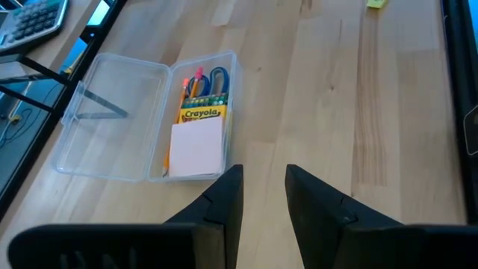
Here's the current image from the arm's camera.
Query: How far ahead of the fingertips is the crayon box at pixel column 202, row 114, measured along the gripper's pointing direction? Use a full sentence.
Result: The fingertips would draw even with the crayon box at pixel column 202, row 114 after a forward move of 9.4 inches.
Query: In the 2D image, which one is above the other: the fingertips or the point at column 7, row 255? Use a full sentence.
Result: The fingertips appear above the point at column 7, row 255 in the 2D image.
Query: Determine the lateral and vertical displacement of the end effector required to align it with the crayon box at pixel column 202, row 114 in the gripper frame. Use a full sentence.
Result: In the tool frame, pointing the fingers straight at the crayon box at pixel column 202, row 114 calls for a shift of 2.6 inches to the left and 1.3 inches down.
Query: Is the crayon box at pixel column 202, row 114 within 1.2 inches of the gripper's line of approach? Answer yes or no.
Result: No.
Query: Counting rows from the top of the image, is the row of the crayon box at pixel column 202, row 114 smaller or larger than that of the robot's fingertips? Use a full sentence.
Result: The row number is smaller for the crayon box at pixel column 202, row 114.
